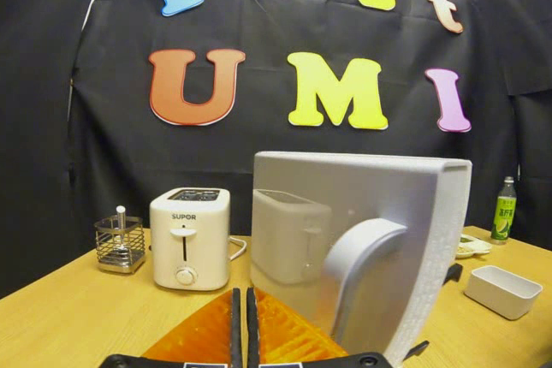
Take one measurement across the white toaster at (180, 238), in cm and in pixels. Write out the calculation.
True size ≈ 11.3 cm
Edges: (150, 238), (228, 239)
Size in pixels = √((228 - 150)² + (239 - 238)²) = 78 px
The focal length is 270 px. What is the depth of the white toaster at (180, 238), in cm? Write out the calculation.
Depth = focal length · true size / size in pixels = 270 · 11.3 / 78 = 39.1 cm
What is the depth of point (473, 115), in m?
0.772
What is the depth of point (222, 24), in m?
0.779
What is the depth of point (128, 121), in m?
0.738
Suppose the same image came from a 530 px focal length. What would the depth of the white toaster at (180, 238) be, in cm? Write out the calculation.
Depth = focal length · true size / size in pixels = 530 · 11.3 / 78 = 76.8 cm
